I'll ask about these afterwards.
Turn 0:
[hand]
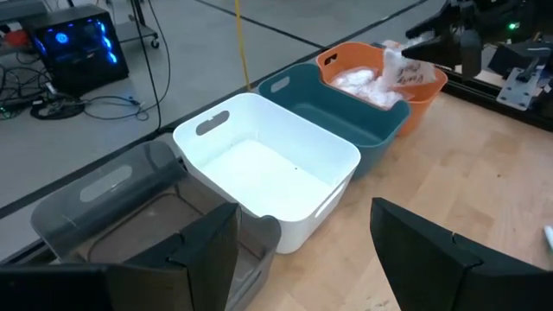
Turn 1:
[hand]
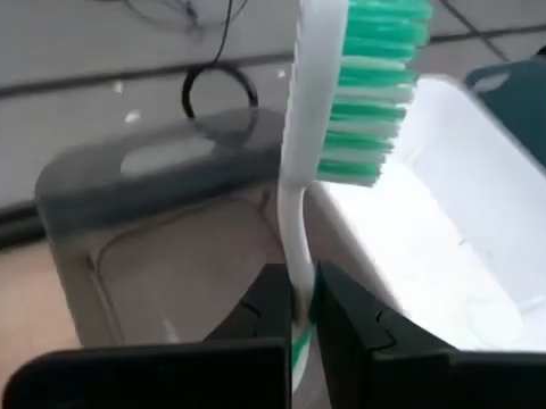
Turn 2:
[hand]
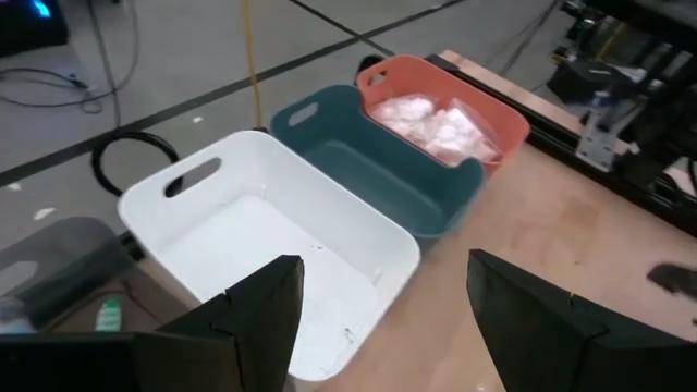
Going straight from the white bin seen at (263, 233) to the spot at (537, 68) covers 321 cm.
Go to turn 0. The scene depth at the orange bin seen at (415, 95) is 48 cm.
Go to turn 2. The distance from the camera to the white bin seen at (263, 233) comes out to 35 cm.
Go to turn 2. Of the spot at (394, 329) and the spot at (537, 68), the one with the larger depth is the spot at (537, 68).
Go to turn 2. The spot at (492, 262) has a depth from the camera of 9 cm.
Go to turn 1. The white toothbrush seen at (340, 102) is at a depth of 8 cm.
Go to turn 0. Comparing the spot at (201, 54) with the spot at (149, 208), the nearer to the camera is the spot at (149, 208).
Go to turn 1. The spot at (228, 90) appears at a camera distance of 155 cm.
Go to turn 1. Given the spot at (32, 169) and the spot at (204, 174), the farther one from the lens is the spot at (32, 169).
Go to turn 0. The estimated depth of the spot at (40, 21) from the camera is 180 cm.
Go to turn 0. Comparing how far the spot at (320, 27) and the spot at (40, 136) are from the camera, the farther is the spot at (320, 27).
